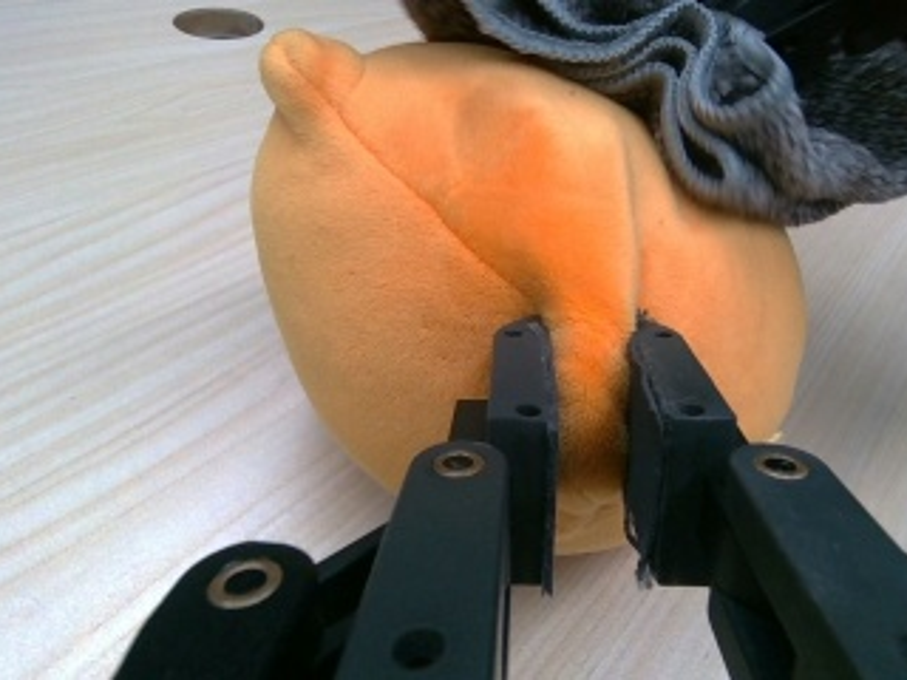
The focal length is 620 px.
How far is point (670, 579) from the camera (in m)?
0.080
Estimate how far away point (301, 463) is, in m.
0.172
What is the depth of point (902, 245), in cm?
31.2
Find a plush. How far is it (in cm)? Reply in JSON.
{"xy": [469, 202], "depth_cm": 10.0}
